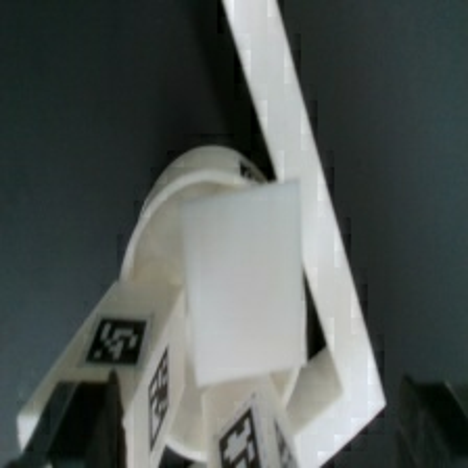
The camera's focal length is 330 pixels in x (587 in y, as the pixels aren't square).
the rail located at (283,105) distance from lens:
15.6cm.
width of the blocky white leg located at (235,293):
3.3cm.
